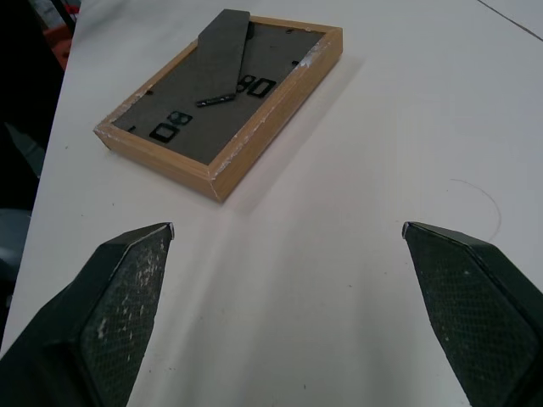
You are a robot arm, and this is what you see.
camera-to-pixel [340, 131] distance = 20.9 cm
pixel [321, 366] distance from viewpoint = 13.3 cm
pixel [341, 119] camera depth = 21.5 cm
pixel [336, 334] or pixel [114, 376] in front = Pixel [114, 376]
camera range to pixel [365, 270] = 15.1 cm
